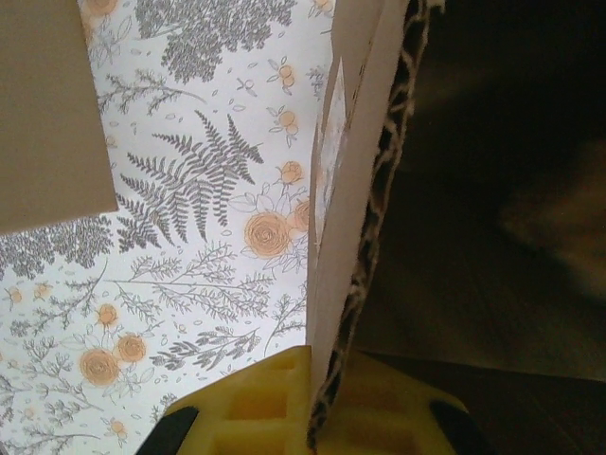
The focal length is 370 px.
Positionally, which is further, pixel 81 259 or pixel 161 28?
pixel 81 259

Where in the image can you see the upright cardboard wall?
(355, 190)

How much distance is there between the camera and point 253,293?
334 millimetres

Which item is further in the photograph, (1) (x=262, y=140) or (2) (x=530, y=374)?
(1) (x=262, y=140)

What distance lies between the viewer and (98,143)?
0.31m

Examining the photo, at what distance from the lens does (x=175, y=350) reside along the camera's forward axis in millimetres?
350

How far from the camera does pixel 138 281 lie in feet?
1.12

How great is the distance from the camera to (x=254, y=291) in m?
0.33

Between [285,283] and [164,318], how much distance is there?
0.12 m

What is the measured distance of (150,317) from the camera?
34.6 centimetres

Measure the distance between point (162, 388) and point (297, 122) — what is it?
0.28m

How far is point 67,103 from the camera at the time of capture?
277 millimetres

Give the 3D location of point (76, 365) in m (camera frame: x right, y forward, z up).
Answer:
(-0.228, 0.362, -0.136)

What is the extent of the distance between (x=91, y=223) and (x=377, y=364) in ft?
1.10

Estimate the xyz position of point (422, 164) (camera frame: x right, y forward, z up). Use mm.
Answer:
(86, 272, 47)

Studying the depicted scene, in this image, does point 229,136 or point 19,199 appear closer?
point 19,199

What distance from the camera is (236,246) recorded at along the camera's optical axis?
1.077 feet

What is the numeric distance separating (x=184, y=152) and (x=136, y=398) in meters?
0.25
